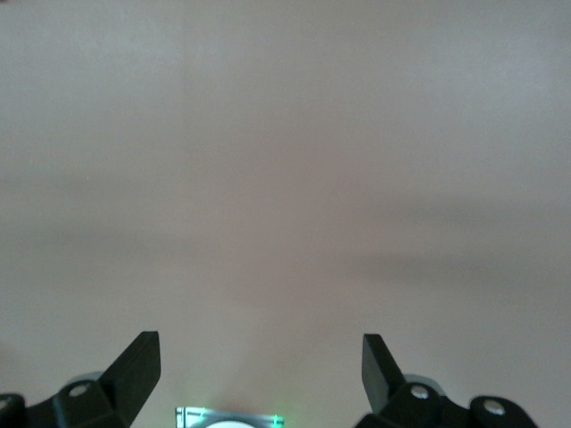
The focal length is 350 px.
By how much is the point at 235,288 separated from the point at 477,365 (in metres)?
0.424

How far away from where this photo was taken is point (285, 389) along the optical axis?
60.5 centimetres

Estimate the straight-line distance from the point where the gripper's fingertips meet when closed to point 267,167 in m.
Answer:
0.349

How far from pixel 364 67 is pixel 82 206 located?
0.452m

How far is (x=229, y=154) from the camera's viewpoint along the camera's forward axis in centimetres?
48.5

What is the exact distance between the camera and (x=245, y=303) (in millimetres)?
556

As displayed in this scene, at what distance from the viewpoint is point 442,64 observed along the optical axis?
0.440 meters

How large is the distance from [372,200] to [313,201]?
85mm

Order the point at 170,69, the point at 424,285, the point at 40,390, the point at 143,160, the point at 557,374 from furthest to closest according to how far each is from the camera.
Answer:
the point at 40,390 → the point at 557,374 → the point at 424,285 → the point at 143,160 → the point at 170,69

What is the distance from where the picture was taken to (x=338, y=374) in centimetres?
59.1

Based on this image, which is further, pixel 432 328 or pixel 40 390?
pixel 40 390

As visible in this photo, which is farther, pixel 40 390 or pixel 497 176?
pixel 40 390

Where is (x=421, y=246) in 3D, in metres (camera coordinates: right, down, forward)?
(0.200, 0.047, 0.515)

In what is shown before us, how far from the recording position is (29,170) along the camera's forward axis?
50.3 cm

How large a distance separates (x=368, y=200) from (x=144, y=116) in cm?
33.6

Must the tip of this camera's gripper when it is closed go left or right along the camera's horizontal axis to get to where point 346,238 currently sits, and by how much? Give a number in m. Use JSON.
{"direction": "right", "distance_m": 0.099}

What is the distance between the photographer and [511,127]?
45.9cm

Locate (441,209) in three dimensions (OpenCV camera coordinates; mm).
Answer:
(222, -8, 497)

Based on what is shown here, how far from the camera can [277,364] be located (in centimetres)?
58.9

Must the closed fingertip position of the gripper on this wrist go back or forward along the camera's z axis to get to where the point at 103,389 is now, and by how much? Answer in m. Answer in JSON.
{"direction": "back", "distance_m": 0.053}

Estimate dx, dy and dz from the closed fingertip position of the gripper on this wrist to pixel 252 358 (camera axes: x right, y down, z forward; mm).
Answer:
(-50, 184, 424)

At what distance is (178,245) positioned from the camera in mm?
530

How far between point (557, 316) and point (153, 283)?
0.643m

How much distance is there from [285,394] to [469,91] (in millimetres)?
561

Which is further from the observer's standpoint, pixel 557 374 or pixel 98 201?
pixel 557 374

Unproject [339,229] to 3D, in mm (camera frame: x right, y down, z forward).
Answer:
(76, 21, 512)

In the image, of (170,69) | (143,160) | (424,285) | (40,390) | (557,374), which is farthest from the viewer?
(40,390)
